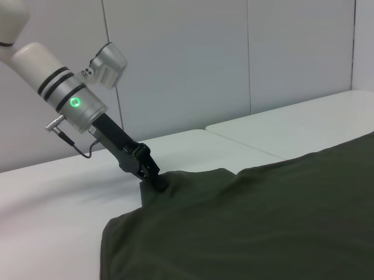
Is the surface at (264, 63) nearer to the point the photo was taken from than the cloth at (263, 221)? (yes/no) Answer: No.
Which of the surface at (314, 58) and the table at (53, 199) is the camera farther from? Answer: The surface at (314, 58).
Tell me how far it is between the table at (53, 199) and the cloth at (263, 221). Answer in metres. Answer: 0.358 metres.
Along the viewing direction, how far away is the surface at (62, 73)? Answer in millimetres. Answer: 540 millimetres.
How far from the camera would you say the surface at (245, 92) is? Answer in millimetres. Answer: 1010 millimetres.
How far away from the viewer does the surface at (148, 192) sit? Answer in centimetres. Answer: 56.9 centimetres.
